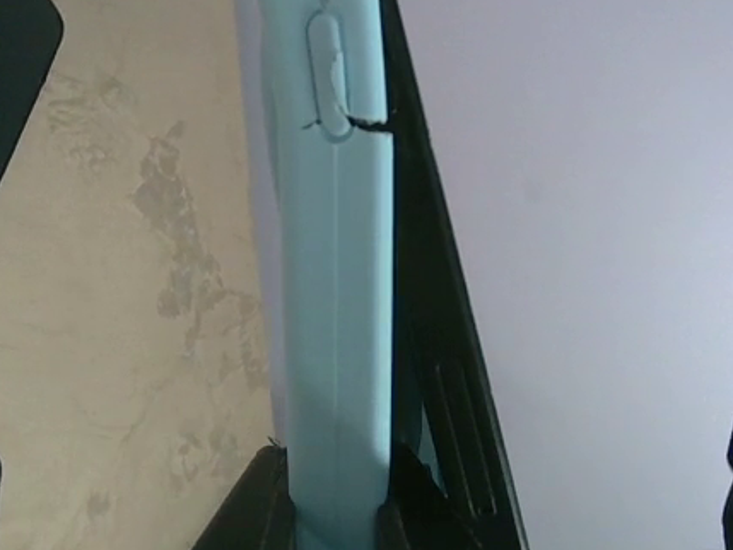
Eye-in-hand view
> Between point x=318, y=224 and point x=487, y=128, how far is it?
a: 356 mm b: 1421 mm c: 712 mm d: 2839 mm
c
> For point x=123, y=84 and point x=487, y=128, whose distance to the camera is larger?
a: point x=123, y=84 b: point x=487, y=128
b
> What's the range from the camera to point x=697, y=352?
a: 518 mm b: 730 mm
b
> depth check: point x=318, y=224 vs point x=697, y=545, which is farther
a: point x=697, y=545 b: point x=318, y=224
a
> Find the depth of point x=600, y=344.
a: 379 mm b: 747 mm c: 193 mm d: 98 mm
b
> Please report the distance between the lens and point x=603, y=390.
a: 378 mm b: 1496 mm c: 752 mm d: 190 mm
c
